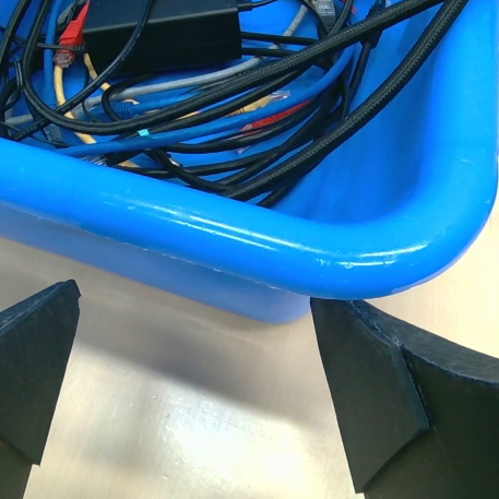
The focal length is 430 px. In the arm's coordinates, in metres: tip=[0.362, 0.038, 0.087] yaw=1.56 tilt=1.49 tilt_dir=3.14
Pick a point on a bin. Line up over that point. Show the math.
Bin: pixel (187, 221)
Spot straight below the gripper: (194, 289)
Offset right in the image ~ 0.003 m
Offset up in the image ~ -0.010 m (measured parallel to the ground, though from here the point appears above the landing spot)
Image right, in the arm's axes = (cos(yaw), sin(yaw)) = (cos(1.56), sin(1.56)) = (0.011, 1.000)
Image up, in the arm's axes = (-sin(yaw), cos(yaw)) = (-1.000, 0.011)
Move = offset right * image right + offset up * image up = 0.003 * (0.011, 1.000) + (-0.010) * (-1.000, 0.011) = (0.010, 0.003) m
Goal = tip + move = (0.362, 0.038) + (0.010, 0.003) = (0.372, 0.041) m
Length of the move = sqrt(0.010**2 + 0.003**2) = 0.010 m
Already lined up (within 0.02 m)? 0.010 < 0.02, so yes
